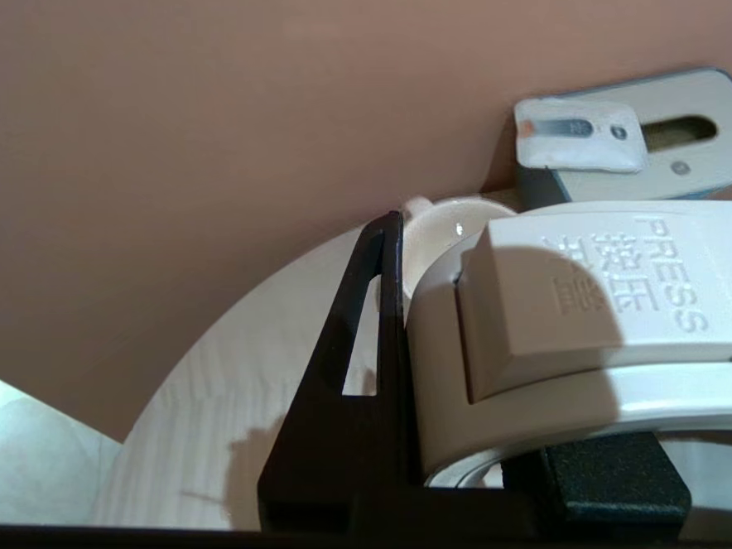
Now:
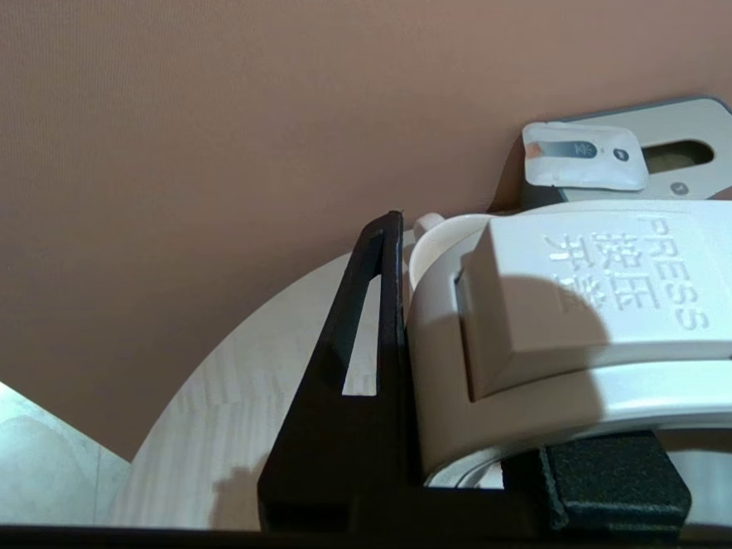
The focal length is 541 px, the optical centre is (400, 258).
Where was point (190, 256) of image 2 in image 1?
[172, 244]
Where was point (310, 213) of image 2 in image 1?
[294, 198]
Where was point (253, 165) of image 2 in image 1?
[231, 150]
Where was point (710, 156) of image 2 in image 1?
[713, 133]
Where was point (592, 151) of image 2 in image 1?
[588, 130]
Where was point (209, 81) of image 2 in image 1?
[178, 62]
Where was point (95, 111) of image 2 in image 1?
[57, 97]
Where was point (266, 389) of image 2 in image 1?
[252, 382]
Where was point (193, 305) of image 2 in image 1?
[178, 293]
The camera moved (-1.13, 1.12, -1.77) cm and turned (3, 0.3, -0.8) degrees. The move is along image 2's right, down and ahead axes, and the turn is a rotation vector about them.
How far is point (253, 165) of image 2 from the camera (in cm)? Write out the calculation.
Same point in image 1: (231, 150)
Lens distortion: small
With the camera's turn undone = (231, 150) rotated by (-3, -0.3, 0.8) degrees = (231, 177)
Disparity in x = 231 - 253 = -22 px
Pixels from centre = 231 - 400 = -169 px
Depth = (focal length * move right - pixels from centre * move ahead) / disparity = (541 * (-1.13) - (-169) * (-1.77)) / (-22) = (-611.33 - 299.13) / (-22) = -910.46 / (-22) = 41.4 cm
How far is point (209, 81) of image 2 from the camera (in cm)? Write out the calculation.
Same point in image 1: (178, 62)
Lens distortion: small
With the camera's turn undone = (178, 62) rotated by (-3, -0.3, 0.8) degrees = (181, 90)
Disparity in x = 181 - 209 = -28 px
Pixels from centre = 181 - 400 = -219 px
Depth = (focal length * move right - pixels from centre * move ahead) / disparity = (541 * (-1.13) - (-219) * (-1.77)) / (-28) = (-611.33 - 387.63) / (-28) = -998.96 / (-28) = 35.7 cm
